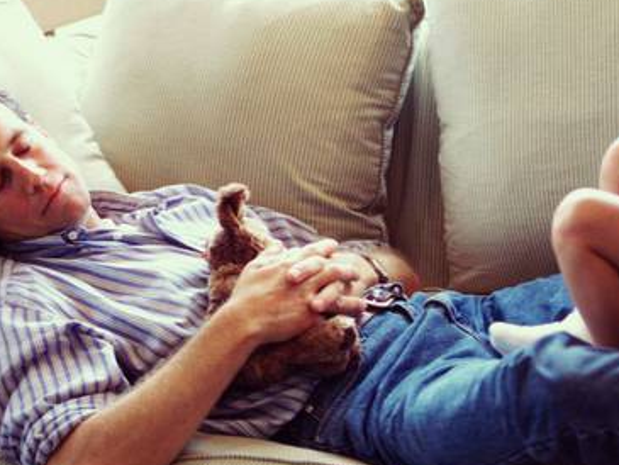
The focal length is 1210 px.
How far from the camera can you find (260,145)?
200 centimetres

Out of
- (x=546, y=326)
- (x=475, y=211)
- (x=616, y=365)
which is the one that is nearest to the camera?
(x=616, y=365)

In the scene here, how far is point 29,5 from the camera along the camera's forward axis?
2946 millimetres

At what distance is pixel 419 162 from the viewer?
2109 millimetres

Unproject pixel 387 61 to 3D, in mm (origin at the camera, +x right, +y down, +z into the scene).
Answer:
(130, -284, 2007)

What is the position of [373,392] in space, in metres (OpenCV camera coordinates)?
(0.09, 0.21, 1.60)

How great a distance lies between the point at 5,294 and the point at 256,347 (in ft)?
1.22

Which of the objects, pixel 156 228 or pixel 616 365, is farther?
pixel 156 228

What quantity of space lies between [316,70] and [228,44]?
0.52ft

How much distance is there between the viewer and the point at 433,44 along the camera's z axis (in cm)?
200

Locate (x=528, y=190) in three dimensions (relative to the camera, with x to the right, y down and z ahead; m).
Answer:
(0.35, -0.07, 1.90)

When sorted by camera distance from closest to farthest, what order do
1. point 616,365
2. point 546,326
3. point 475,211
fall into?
point 616,365
point 546,326
point 475,211

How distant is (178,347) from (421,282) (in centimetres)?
57

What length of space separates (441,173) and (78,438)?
2.70ft

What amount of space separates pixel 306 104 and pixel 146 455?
2.38ft

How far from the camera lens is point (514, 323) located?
1.76 metres

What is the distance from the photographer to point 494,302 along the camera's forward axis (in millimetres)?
1818

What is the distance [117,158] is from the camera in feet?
6.83

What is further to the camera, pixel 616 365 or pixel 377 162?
pixel 377 162

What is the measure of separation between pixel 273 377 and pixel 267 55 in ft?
2.09

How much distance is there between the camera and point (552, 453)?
4.50 feet

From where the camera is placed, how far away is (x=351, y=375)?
165 cm
